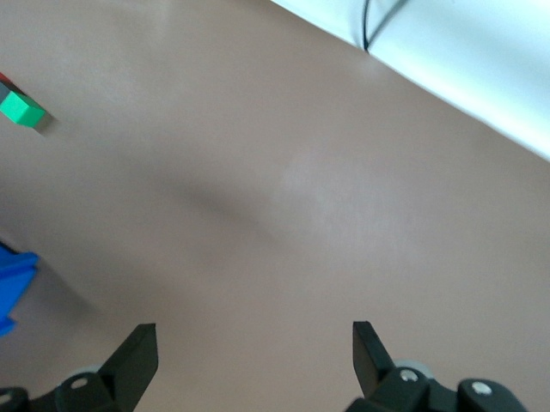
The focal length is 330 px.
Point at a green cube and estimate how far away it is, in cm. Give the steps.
Position in the image: (18, 106)
Opposite edges: (13, 120), (31, 98)
Size in the image = sqrt((31 - 13)^2 + (120 - 98)^2) = 28 px
True size: about 4.3 cm
Distance from the camera = focal length * true size / size in the image = 330 * 4.3 / 28 = 50.7 cm
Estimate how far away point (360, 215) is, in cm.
52.1
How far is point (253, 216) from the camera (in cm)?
52.7
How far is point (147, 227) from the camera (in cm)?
53.3
